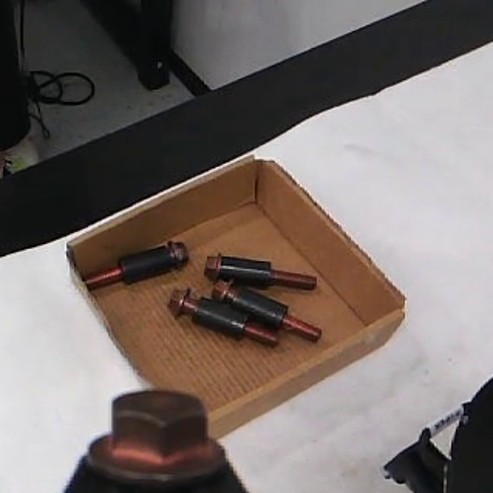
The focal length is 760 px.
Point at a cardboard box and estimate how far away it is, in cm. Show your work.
Location: (348, 263)
Endpoints: (121, 351), (339, 227)
Span in pixels = √((339 − 121)² + (351 − 227)²) = 251 px
True span ≈ 16.2 cm
Distance = focal length × true span / span in pixels = 760 × 16.2 / 251 = 49.1 cm
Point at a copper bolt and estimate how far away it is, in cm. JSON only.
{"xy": [156, 430], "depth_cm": 10.4}
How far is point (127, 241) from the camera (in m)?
0.52
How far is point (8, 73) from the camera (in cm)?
101.1
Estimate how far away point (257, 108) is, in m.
0.62
